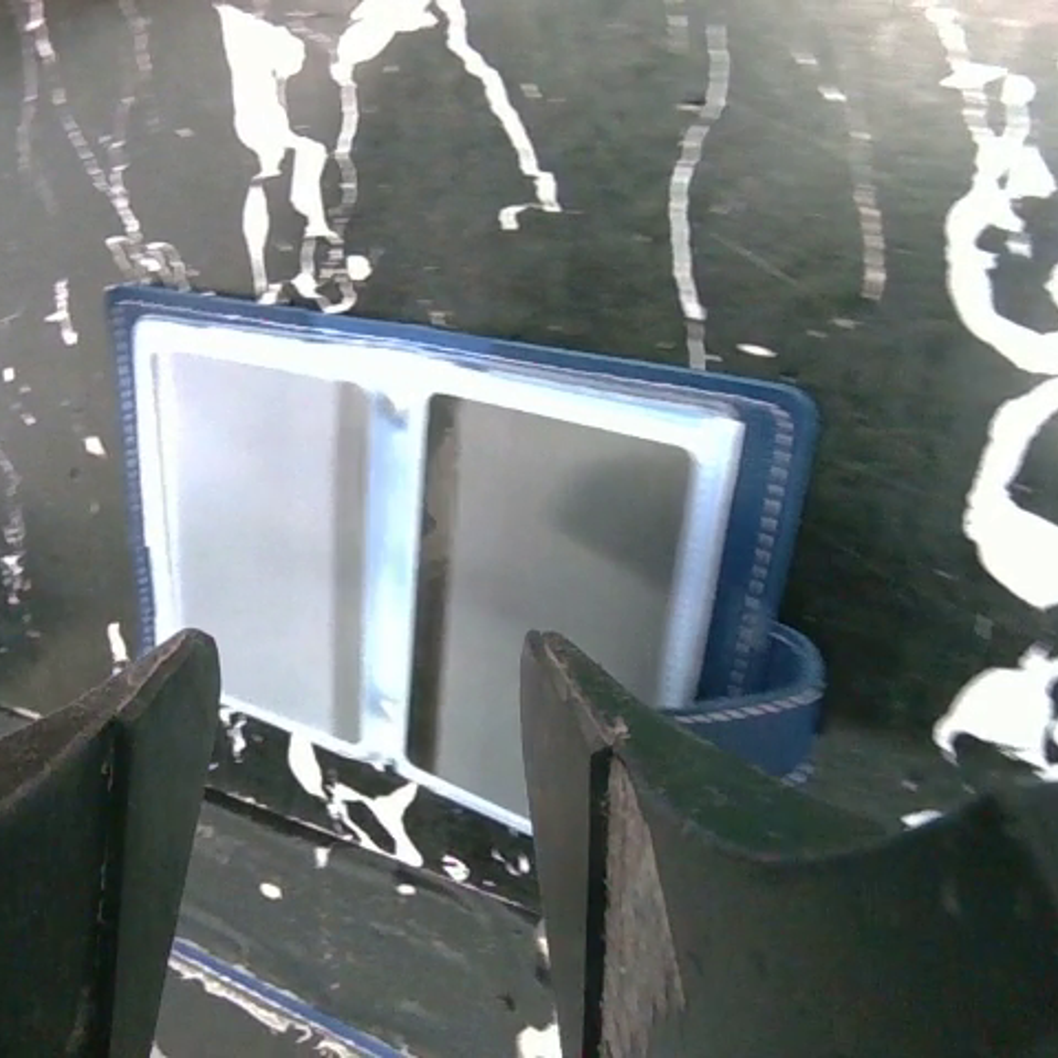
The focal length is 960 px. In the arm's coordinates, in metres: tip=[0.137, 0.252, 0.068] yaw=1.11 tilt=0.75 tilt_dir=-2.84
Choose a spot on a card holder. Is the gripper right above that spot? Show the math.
Card holder: at (419, 490)
Going straight down, the gripper lands at: (495, 560)
Gap right in the image ≈ -0.018 m
Gap up in the image ≈ 0.011 m
Image right, in the arm's axes = (cos(yaw), sin(yaw)) = (cos(1.11), sin(1.11)) = (0.445, 0.896)
Image up, in the arm's axes = (-sin(yaw), cos(yaw)) = (-0.896, 0.445)
Move = gap right · image right + gap up · image up = -0.018 · (0.445, 0.896) + 0.011 · (-0.896, 0.445) = (-0.018, -0.011) m
Target = tip + move = (0.137, 0.252) + (-0.018, -0.011) = (0.119, 0.241) m
Distance to move = √((-0.018)² + (-0.011)²) = 0.021 m
Lined up (within 0.02 m)? 0.021 ≥ 0.02, so no
